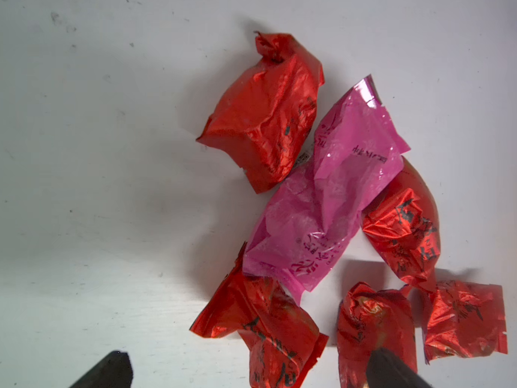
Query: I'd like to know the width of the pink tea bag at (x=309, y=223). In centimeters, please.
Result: 4.8 centimeters.
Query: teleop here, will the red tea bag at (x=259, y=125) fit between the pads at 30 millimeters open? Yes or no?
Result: No.
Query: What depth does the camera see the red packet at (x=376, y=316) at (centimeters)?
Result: 17.6 centimeters.
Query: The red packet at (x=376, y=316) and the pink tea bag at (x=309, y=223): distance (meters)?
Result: 0.092 meters.
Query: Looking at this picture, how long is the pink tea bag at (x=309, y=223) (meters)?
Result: 0.115 meters.
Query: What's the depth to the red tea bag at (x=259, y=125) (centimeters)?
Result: 13.0 centimeters.
